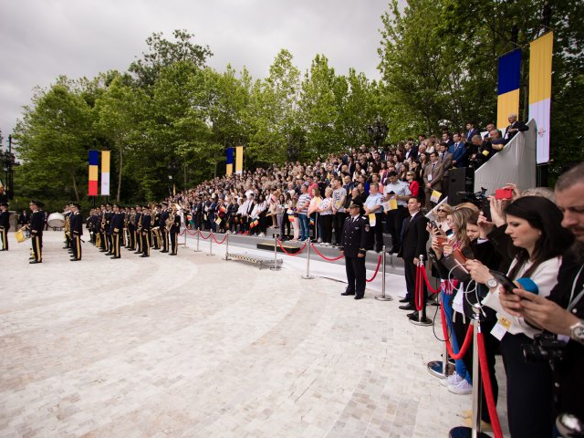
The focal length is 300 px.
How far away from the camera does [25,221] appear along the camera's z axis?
18.2 meters

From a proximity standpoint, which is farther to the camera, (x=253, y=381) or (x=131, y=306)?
(x=131, y=306)

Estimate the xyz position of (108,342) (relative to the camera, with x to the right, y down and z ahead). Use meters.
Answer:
(-2.77, 1.86, 4.34)

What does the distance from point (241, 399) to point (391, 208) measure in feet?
21.7

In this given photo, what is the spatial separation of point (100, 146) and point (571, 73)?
1726 inches

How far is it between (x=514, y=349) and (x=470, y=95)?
73.0ft

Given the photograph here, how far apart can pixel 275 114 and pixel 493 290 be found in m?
29.5

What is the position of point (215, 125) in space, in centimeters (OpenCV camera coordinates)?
(-877, -1067, 3349)

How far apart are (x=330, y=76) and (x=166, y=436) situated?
34.7 meters

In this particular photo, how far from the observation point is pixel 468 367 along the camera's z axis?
10.7 feet

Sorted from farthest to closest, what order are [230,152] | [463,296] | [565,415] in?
1. [230,152]
2. [463,296]
3. [565,415]

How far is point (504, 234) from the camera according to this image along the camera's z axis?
2.66 meters

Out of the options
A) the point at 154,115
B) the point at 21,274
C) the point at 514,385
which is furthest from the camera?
the point at 154,115

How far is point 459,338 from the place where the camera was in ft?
11.1

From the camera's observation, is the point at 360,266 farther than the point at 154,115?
No

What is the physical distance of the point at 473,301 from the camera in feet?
9.37

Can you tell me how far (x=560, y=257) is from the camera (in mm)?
1811

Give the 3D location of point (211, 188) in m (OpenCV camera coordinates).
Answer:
(-6.81, -2.56, 24.53)

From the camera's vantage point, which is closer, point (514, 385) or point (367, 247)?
point (514, 385)

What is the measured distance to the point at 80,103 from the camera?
111 feet

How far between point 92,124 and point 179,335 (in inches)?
1537

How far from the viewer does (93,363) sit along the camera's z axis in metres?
3.71

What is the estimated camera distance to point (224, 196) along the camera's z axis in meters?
19.1
